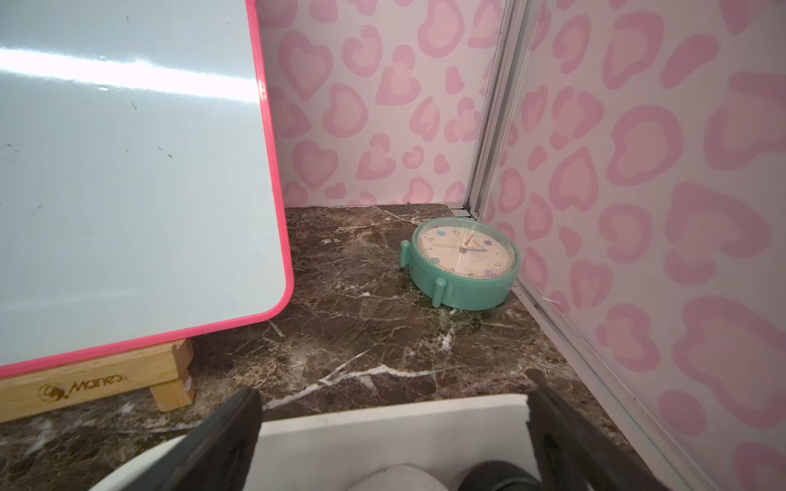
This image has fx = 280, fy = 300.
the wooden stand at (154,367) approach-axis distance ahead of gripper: 5.1 centimetres
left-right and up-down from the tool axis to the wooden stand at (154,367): Left 13.9 centimetres, down 4.3 centimetres
